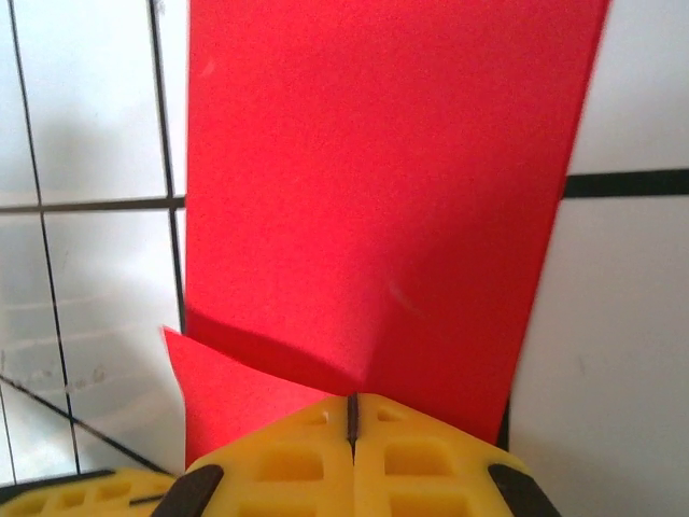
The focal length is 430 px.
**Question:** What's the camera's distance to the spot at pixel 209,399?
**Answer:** 13.2 cm

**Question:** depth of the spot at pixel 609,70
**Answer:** 6.3 cm

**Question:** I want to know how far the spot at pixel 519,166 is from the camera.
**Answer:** 7.3 cm

